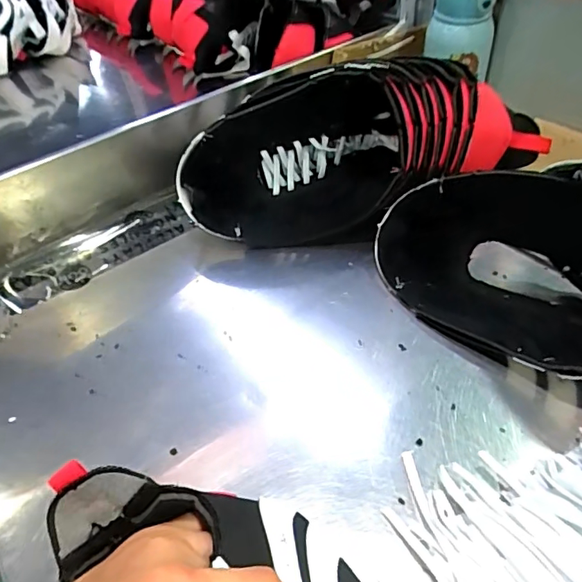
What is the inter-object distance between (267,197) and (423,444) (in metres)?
0.312

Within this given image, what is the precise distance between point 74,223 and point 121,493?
0.373 meters

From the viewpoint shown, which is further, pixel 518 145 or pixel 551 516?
pixel 518 145

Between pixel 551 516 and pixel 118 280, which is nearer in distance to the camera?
pixel 551 516

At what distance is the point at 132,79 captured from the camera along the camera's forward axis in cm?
114.9

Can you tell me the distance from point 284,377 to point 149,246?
9.48 inches

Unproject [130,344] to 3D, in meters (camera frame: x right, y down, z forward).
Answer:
(-0.142, 0.048, 0.446)

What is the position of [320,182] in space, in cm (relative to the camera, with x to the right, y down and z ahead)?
(3.2, -12.0, 55.4)

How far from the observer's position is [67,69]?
3.625ft

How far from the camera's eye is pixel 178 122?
552 millimetres

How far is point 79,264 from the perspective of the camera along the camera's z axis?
529 mm

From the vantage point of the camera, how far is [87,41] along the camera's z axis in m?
1.225

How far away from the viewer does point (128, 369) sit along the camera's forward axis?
426 millimetres

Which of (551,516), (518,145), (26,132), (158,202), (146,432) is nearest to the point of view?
(551,516)

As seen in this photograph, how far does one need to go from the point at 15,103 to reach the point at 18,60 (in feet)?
0.373

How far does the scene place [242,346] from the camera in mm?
438

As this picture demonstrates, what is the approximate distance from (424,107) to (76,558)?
1.486ft

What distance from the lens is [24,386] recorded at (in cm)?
42.5

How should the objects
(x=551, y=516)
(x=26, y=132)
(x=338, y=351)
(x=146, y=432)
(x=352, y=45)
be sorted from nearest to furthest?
(x=551, y=516) → (x=146, y=432) → (x=338, y=351) → (x=352, y=45) → (x=26, y=132)

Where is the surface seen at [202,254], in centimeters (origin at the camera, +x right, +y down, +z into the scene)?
(-9.7, -4.0, 54.8)

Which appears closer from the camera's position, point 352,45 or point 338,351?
point 338,351

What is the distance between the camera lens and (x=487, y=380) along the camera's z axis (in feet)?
1.275

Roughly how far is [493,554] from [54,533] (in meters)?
0.233
